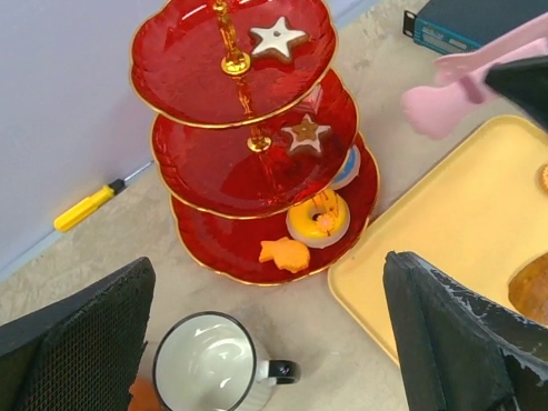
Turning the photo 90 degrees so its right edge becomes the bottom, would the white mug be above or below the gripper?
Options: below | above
above
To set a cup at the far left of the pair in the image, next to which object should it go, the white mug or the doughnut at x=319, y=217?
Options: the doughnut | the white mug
the white mug
